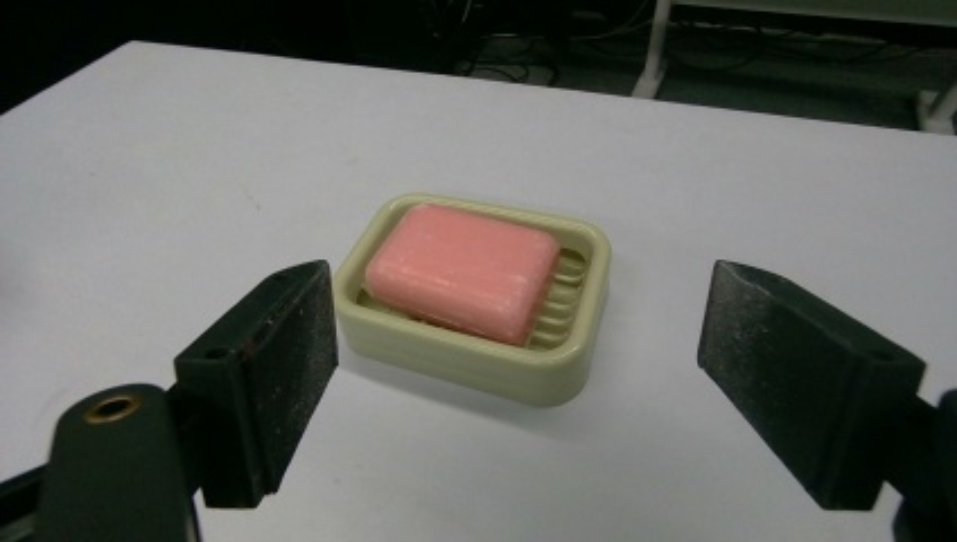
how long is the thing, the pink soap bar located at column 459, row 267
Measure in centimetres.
7.5 centimetres.

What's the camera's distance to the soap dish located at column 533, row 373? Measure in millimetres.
197 millimetres.

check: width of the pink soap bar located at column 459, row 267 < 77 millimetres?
Yes.

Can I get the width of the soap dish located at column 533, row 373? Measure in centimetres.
12.2 centimetres.

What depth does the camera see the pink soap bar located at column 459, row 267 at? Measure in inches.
8.3 inches.

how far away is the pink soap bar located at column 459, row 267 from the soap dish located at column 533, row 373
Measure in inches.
2.1 inches.

